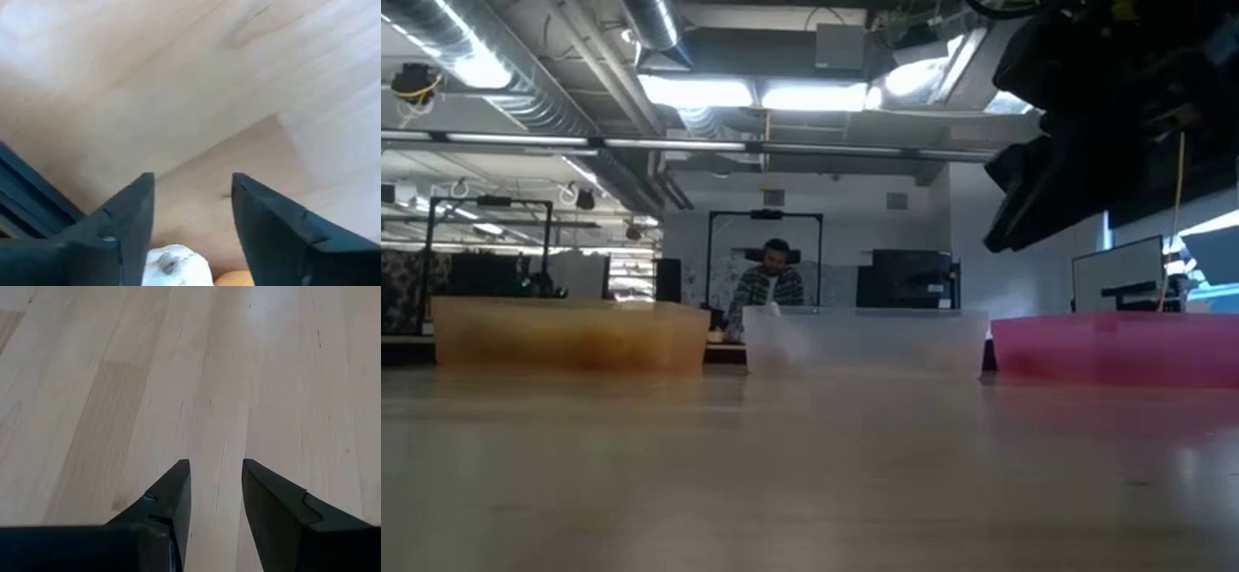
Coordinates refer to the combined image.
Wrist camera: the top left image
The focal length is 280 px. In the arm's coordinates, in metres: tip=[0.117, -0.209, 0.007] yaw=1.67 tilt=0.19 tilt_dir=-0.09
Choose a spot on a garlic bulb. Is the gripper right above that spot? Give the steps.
Garlic bulb: pixel (176, 265)
Where the gripper would land: (183, 155)
Offset right in the image ≈ -0.001 m
Offset up in the image ≈ -0.045 m
Image right, in the arm's axes = (cos(yaw), sin(yaw)) = (cos(1.67), sin(1.67)) = (-0.099, 0.995)
Image up, in the arm's axes = (-sin(yaw), cos(yaw)) = (-0.995, -0.099)
Move = offset right × image right + offset up × image up = -0.001 × (-0.099, 0.995) + (-0.045) × (-0.995, -0.099) = (0.045, 0.003) m
Target = tip + move = (0.117, -0.209) + (0.045, 0.003) = (0.162, -0.206) m
Length of the move = √(0.045² + 0.003²) = 0.045 m
Lined up (within 0.02 m)? 0.045 ≥ 0.02, so no
